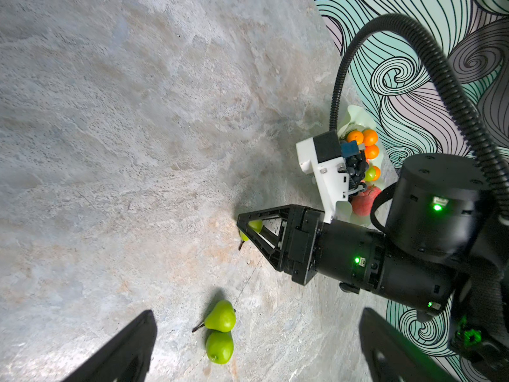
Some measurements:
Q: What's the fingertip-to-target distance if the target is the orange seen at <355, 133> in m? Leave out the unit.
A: 0.422
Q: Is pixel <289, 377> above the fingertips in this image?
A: no
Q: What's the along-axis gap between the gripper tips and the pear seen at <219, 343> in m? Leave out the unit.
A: 0.079
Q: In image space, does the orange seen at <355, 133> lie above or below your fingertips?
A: above
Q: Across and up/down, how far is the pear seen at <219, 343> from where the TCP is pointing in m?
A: left 0.040, down 0.148
